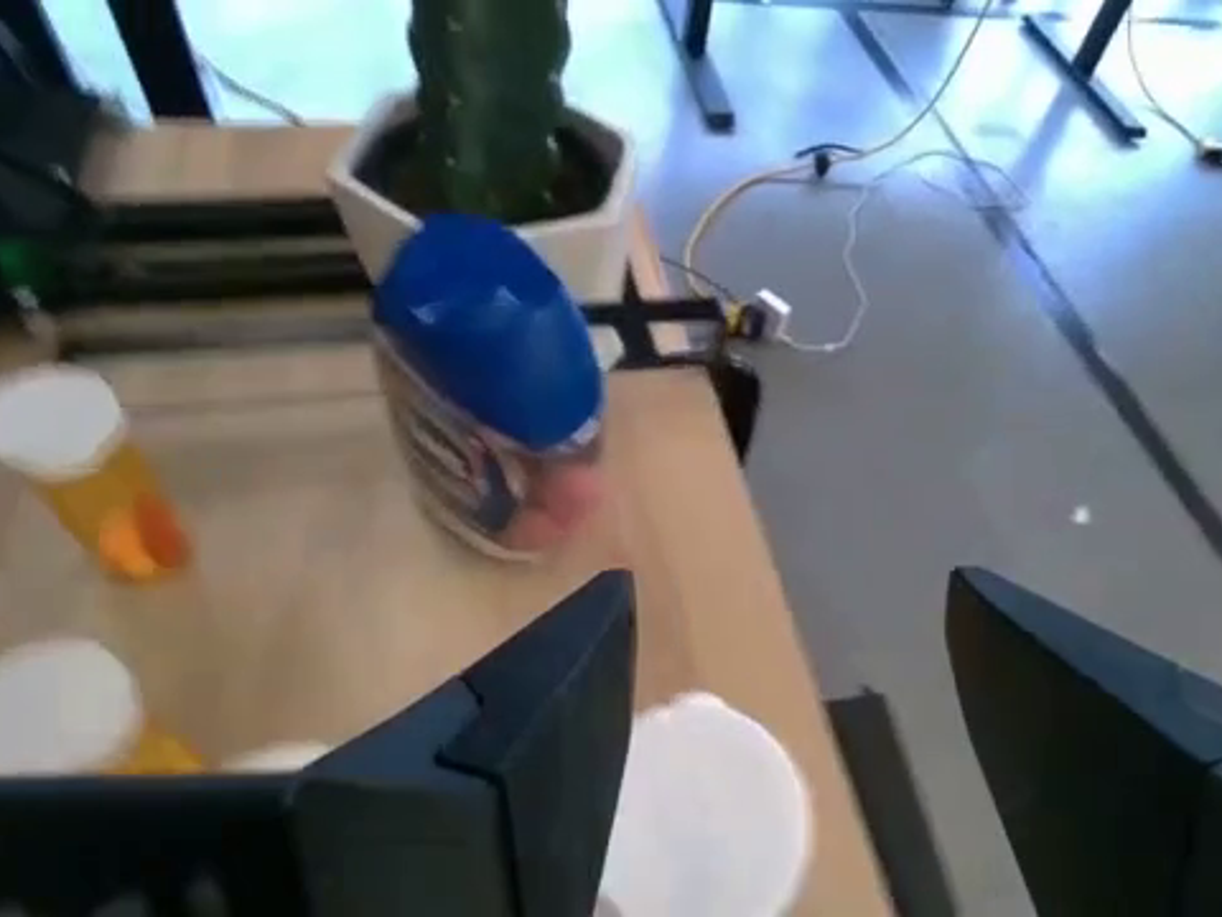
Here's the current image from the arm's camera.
If the gripper were directly over the blue bottle at 487,360 but should be over the large white cap at 44,717, which way should it shift to correct the error, left or right?
left
To push the large white cap at 44,717 toward the blue bottle at 487,360, should I put my hand on the left or right side of the large white cap at 44,717, as seen from the camera?
left
Printing this photo line by line beginning at the top, would the large white cap at 44,717 start printing earlier than the blue bottle at 487,360?
no
If this photo were flipped upside down, would the large white cap at 44,717 appear below the blue bottle at 487,360?
no
